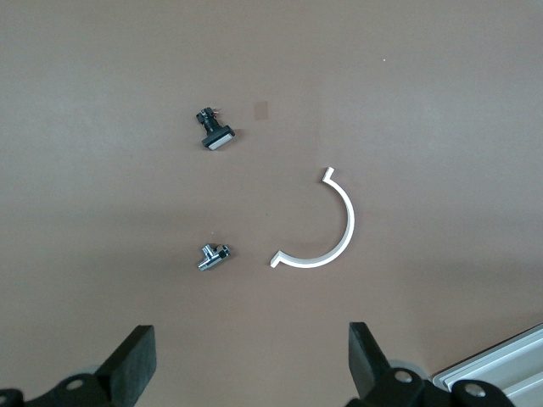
[request] Range to the point at (321, 222) (mm)? No need to be exact. Just the number.
[reply] 564
[request] what depth is the point at (513, 16) at
Use mm. No need to be exact. Just the number.
[reply] 513
[request] From this vantage point, how far off is the point at (435, 143) (mm)? No need to be exact. Just the number.
[reply] 542
[request] What depth does the camera see the point at (515, 172) at (mm)? No need to be exact. Just the number.
[reply] 543
[request] What is the distance between the point at (513, 16) and the point at (515, 172), measured point to point (mm)? No need to be exact. Just the number.
[reply] 245
[request] How far does the point at (327, 385) lie from the point of view of this shot (mm)? No need to be exact. Just the number.
[reply] 604
[request] The point at (327, 385) to the point at (283, 211), how far (mm)? No need to be exact. Just the number.
[reply] 335
[request] Distance of the point at (283, 211) from the lens (mm)? No need to be exact. Just the number.
[reply] 564
